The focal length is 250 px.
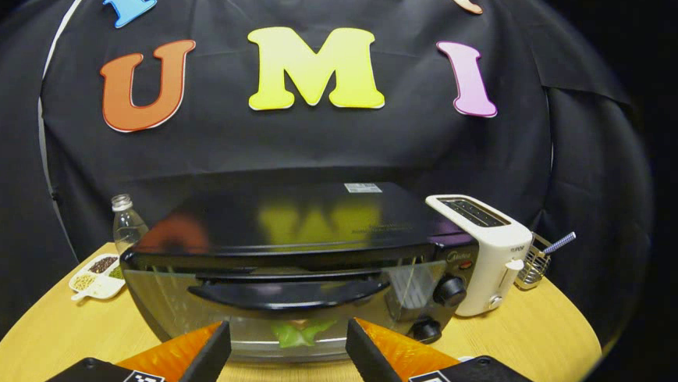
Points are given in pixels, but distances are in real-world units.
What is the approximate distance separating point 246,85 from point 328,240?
0.52m

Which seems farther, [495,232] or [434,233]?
[495,232]

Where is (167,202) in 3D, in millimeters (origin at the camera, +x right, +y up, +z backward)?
(-428, -23, -519)

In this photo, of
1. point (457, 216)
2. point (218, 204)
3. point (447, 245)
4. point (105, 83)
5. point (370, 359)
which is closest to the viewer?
point (370, 359)

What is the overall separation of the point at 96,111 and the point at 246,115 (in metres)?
0.47

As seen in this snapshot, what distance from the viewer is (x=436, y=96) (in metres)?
0.59

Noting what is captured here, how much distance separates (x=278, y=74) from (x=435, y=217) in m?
0.52

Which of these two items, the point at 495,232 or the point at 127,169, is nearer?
the point at 495,232

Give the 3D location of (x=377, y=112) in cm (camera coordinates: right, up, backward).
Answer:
(10.0, 21.9, -58.7)

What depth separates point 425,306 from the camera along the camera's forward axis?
0.21m

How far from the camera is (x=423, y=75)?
572 mm

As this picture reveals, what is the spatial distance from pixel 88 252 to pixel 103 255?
0.33m

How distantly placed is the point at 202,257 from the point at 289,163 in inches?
17.03

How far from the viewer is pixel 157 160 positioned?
0.50 meters

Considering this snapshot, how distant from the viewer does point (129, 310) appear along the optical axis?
0.822 feet

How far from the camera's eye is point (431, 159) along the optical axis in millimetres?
630

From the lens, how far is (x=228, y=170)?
542 millimetres

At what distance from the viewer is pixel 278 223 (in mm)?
219

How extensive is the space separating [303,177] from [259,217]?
0.35 meters

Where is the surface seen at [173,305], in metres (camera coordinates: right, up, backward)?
(-0.138, -0.109, -0.156)

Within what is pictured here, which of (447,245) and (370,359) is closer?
(370,359)

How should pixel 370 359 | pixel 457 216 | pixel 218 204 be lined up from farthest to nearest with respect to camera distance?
pixel 457 216
pixel 218 204
pixel 370 359

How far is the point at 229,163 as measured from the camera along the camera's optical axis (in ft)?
1.77
